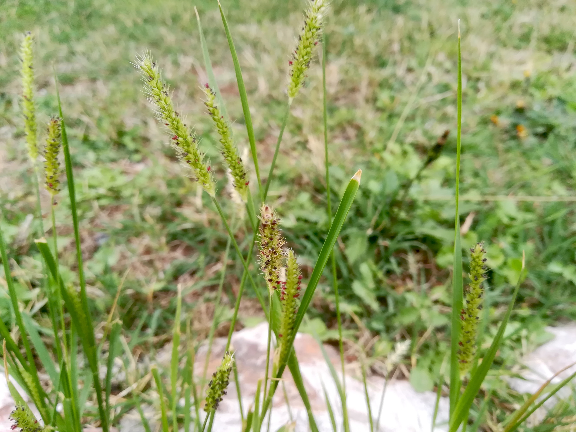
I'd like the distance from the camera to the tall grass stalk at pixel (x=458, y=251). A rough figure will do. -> 6 inches
